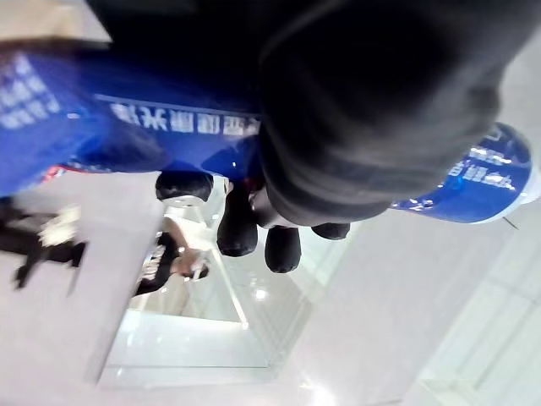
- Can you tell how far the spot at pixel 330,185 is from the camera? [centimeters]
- 7 cm
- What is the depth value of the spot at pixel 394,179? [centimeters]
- 6 cm
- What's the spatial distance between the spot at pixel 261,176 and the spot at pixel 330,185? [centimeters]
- 3 cm
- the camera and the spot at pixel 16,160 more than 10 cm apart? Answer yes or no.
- No
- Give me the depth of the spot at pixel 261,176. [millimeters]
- 92 mm
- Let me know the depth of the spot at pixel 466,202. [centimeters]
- 14 cm
